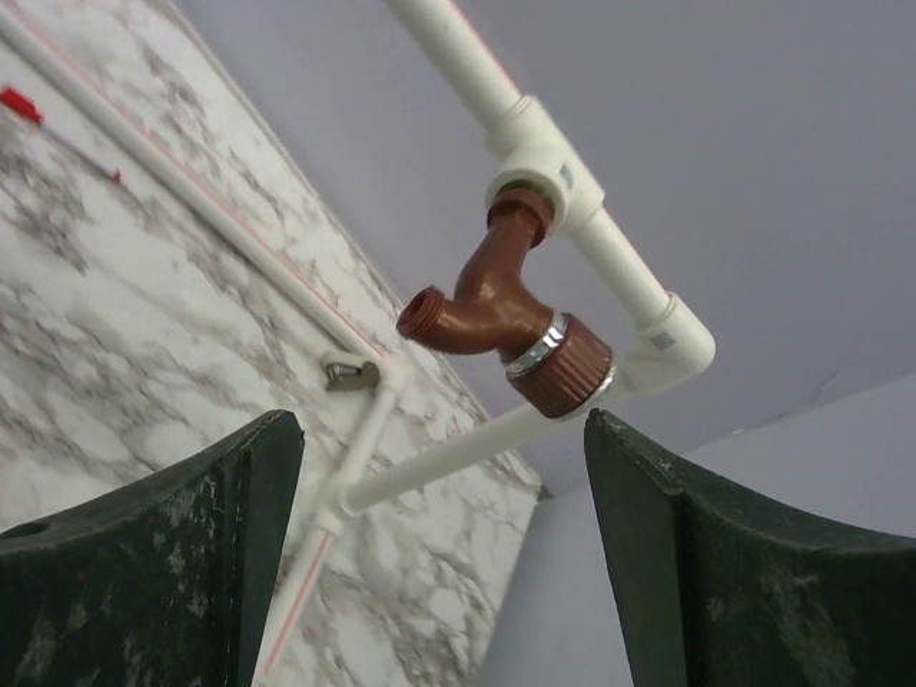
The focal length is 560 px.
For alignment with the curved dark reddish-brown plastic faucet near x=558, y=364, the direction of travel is right.
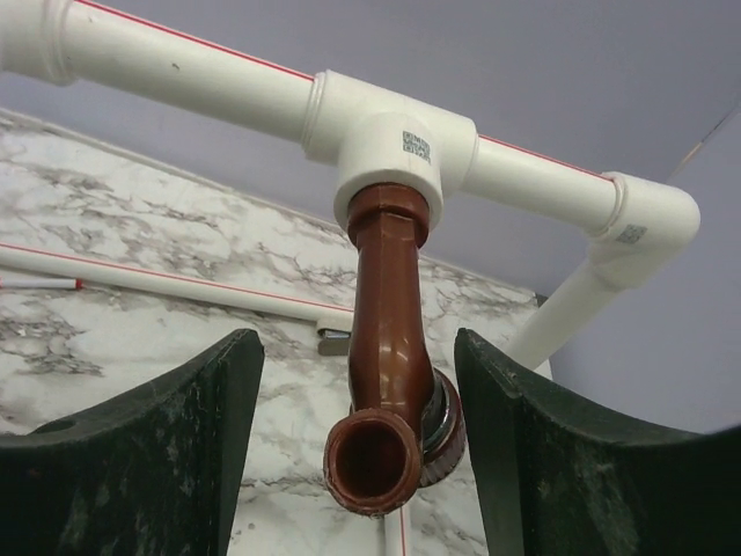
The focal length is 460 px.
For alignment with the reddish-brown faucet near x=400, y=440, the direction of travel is right.
